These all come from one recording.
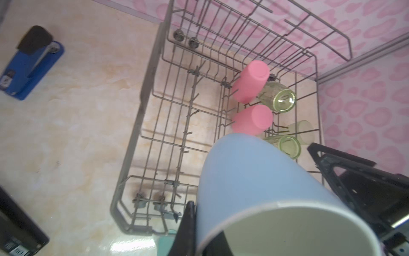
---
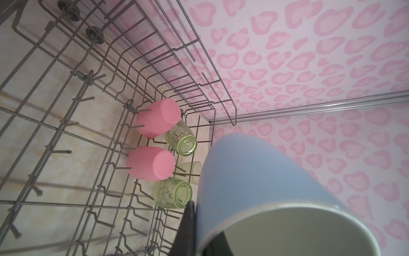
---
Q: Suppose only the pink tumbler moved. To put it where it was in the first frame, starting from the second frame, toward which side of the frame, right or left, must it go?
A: right
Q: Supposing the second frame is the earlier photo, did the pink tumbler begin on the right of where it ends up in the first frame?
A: no
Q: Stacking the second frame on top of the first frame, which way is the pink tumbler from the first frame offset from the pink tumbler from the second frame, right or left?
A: right
